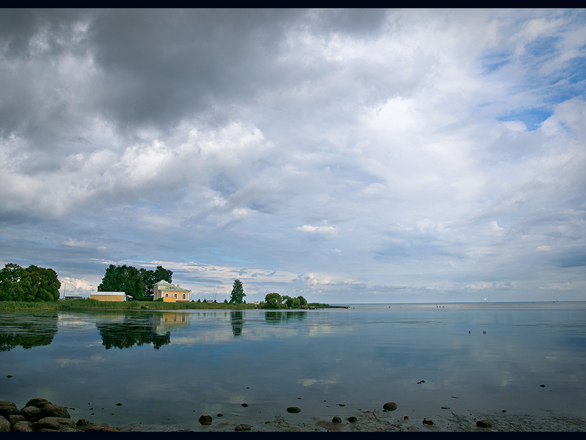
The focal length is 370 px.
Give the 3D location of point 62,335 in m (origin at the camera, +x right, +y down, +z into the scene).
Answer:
(-22.17, 11.15, 35.13)

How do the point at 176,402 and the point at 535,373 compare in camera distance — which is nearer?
the point at 176,402

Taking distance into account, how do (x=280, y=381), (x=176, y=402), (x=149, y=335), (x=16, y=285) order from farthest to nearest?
(x=16, y=285) → (x=149, y=335) → (x=280, y=381) → (x=176, y=402)

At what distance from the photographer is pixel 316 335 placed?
42033mm

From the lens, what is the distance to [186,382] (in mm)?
18531

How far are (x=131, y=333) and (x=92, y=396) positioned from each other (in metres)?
23.4

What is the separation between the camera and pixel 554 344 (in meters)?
34.8

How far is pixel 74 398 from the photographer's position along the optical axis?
15.5m

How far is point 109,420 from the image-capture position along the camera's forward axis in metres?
13.1

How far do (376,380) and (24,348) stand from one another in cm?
2555

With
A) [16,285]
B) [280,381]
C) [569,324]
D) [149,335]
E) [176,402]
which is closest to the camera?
[176,402]

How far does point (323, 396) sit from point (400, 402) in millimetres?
3298

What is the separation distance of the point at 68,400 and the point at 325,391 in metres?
11.2

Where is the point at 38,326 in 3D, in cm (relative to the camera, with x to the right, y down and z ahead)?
(-2920, 1229, 4183)

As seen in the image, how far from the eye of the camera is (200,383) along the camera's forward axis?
18324 millimetres

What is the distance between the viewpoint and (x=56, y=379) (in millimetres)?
18703

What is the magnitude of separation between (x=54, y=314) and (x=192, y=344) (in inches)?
2053

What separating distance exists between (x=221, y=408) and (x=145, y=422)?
2.92 metres

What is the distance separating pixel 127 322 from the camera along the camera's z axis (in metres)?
52.8

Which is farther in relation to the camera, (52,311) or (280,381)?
(52,311)

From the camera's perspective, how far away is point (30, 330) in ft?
122

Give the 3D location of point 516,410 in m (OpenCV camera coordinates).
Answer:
(9.12, 7.80, 15.21)

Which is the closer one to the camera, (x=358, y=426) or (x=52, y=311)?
(x=358, y=426)
